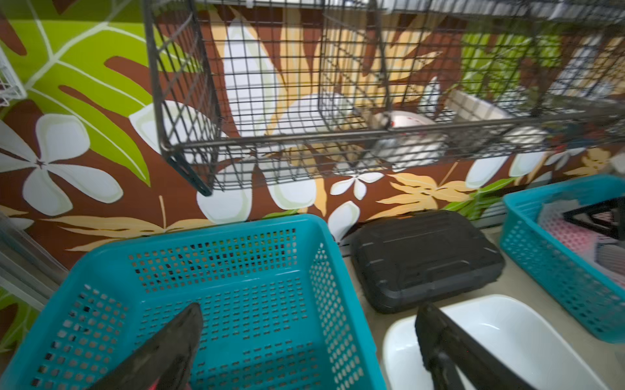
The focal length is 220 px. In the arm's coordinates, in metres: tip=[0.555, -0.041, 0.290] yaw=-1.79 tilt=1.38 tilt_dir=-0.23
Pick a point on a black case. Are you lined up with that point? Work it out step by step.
Black case: at (422, 257)
Spot straight below the gripper: below the picture
Gap right in the picture ≈ 0.192 m
Gap up in the picture ≈ 0.181 m
Picture right, in the arm's axes = (cos(yaw), sin(yaw)) = (cos(-1.79), sin(-1.79)) = (-0.217, -0.976)
Picture up, in the arm's axes = (-sin(yaw), cos(yaw)) = (0.976, -0.217)
Move = gap right * picture right + gap up * picture up = 0.192 * (-0.217, -0.976) + 0.181 * (0.976, -0.217) = (0.135, -0.227) m
Target = tip + move = (0.555, -0.041) + (0.135, -0.227) = (0.690, -0.268) m
Length of the move = sqrt(0.135^2 + (-0.227)^2) = 0.264 m
Lined up (within 0.02 m)? 0.264 >= 0.02, so no
